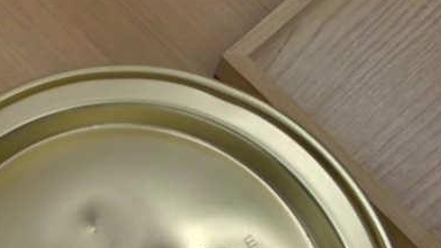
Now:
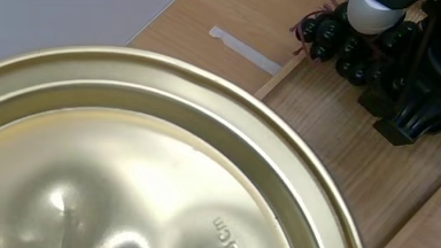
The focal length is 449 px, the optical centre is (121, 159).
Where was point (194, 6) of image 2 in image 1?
out of view
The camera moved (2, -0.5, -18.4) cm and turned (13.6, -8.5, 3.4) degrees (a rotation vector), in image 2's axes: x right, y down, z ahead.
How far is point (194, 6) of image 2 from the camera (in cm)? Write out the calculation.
In image 1: out of view, so can't triangulate
Depth by eye ≈ 47.0 cm
